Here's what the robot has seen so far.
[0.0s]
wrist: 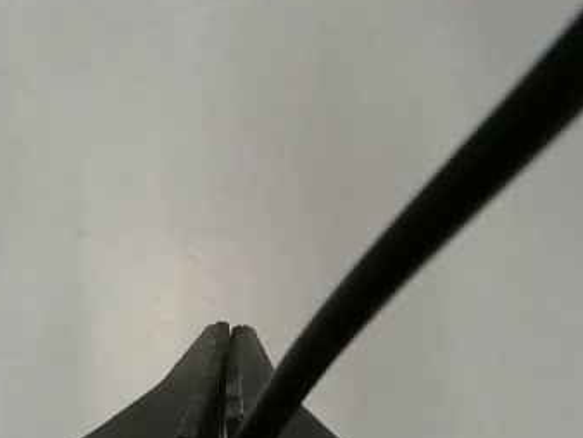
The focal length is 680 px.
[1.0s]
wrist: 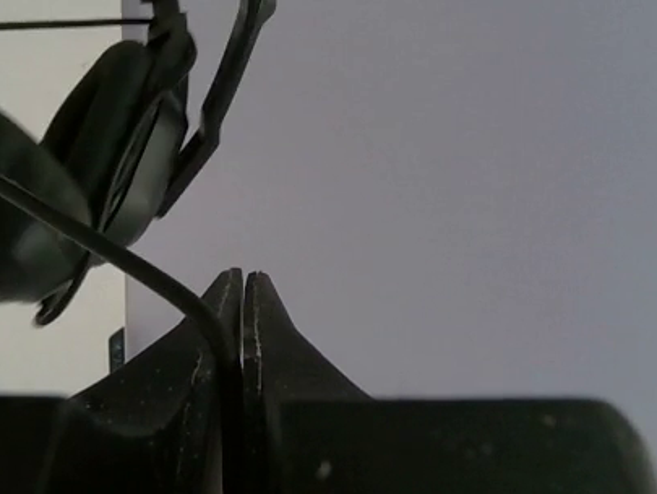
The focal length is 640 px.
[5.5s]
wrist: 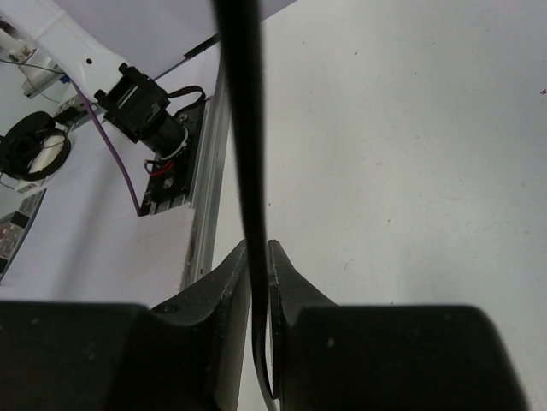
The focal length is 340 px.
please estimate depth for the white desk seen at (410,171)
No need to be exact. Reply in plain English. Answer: It's about 314 millimetres away.
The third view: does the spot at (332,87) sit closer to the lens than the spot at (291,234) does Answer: no
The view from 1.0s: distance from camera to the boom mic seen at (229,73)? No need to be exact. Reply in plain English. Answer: Its depth is about 247 millimetres.
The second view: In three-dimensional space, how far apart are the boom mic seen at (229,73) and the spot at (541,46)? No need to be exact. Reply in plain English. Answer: They're about 406 millimetres apart.
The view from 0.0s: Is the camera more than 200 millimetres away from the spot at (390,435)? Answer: yes
